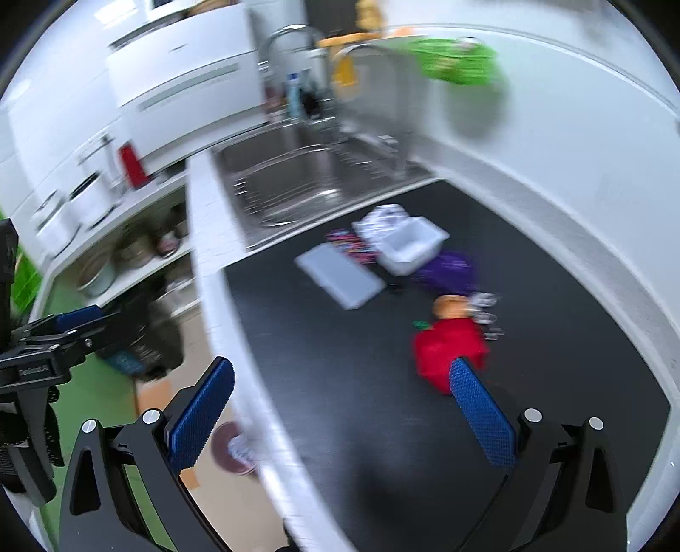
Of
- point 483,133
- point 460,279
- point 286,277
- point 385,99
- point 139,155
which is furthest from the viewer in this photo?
point 139,155

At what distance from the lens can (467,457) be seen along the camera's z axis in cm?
17.9

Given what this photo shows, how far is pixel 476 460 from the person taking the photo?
17.5cm

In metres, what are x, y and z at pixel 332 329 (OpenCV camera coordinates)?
(-0.011, 0.045, 0.280)

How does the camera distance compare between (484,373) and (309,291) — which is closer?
(484,373)

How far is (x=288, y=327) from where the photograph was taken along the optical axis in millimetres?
287

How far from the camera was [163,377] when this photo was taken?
1115 mm

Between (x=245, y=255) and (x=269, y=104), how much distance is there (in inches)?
34.50

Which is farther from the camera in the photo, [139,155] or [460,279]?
[139,155]

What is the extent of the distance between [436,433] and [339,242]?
25.3 centimetres

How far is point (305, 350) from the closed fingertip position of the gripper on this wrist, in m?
0.147

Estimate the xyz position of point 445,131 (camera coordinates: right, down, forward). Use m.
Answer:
(0.219, -0.334, 0.451)

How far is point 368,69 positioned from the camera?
1.689ft

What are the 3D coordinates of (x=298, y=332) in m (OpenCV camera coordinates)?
(-0.048, 0.048, 0.282)

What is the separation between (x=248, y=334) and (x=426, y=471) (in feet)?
0.775

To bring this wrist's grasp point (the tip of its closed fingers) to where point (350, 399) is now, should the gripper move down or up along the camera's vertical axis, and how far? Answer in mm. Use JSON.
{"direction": "down", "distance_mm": 68}

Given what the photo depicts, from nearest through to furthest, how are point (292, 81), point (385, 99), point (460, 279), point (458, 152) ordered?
point (460, 279) < point (458, 152) < point (385, 99) < point (292, 81)

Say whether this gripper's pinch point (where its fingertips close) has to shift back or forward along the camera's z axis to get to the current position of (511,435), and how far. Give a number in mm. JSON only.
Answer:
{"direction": "back", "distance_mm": 74}

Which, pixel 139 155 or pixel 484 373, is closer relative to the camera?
pixel 484 373

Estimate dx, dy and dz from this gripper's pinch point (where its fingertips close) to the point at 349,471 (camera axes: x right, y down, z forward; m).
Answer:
(0.005, 0.123, 0.057)

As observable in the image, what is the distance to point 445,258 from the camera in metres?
0.316

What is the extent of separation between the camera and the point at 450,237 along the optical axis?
1.167ft

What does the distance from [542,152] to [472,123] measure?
154 millimetres

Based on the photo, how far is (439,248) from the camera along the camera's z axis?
13.47 inches

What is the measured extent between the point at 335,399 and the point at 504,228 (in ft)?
1.186

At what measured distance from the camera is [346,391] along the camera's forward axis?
0.235 metres

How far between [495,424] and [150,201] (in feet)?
3.867
